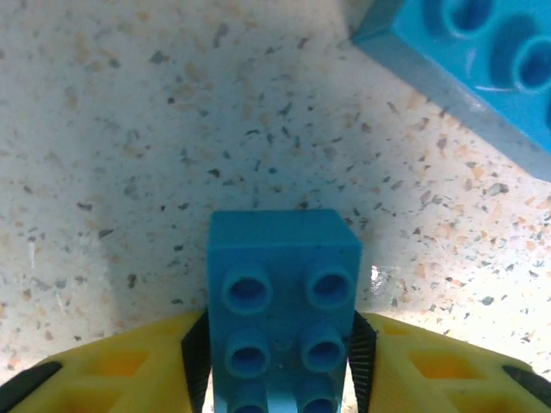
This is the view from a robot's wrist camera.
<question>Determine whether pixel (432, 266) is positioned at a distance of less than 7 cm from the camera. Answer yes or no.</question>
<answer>No.</answer>
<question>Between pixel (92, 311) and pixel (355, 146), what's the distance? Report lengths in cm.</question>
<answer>Estimated: 7.9 cm.</answer>
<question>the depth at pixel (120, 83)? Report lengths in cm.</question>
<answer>It's 6.9 cm away.</answer>
